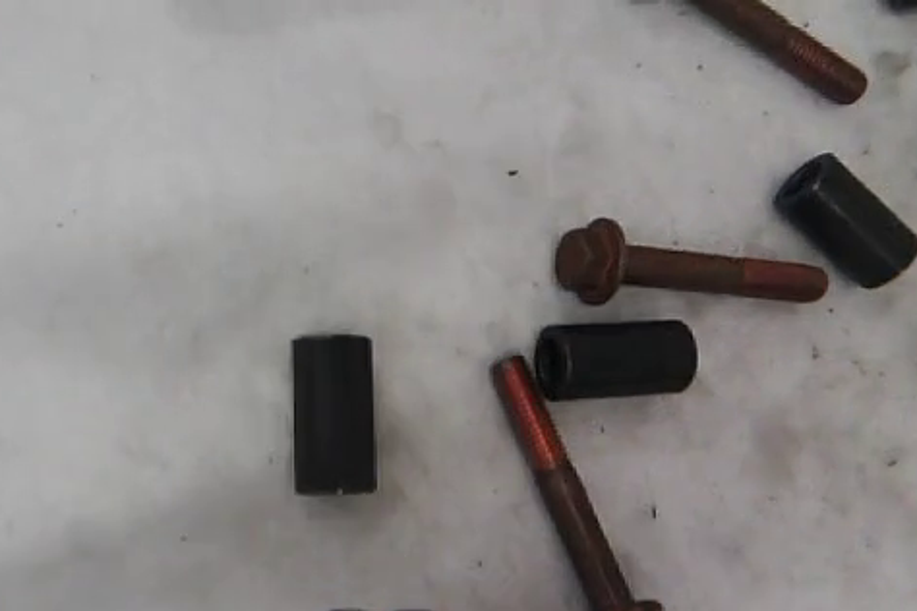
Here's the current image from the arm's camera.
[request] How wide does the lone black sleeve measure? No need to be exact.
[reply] 17 millimeters.
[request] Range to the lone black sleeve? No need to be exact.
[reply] 202 millimeters.
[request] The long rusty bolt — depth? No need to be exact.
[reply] 221 millimeters.
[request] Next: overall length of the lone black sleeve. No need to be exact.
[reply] 34 millimeters.
